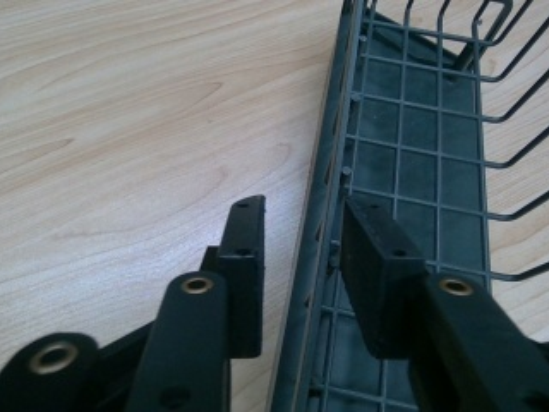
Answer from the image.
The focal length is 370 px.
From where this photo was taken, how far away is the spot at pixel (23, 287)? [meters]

0.181 m

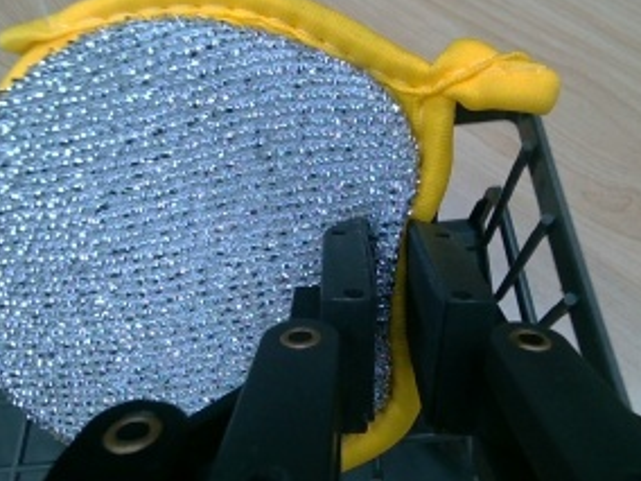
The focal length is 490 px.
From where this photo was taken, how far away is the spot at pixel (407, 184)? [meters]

0.111 m

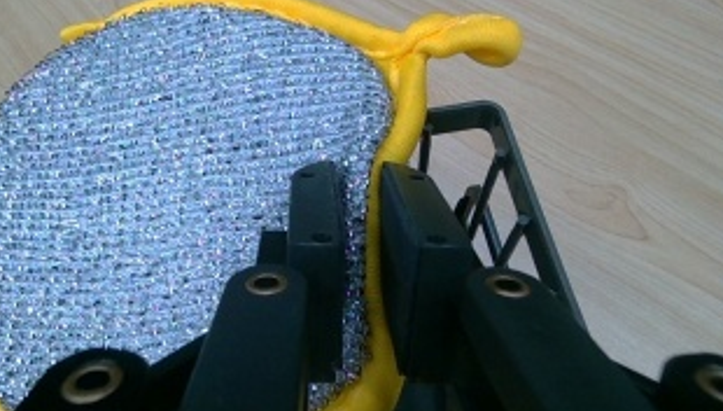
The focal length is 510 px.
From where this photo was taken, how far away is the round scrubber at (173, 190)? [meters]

0.115 m

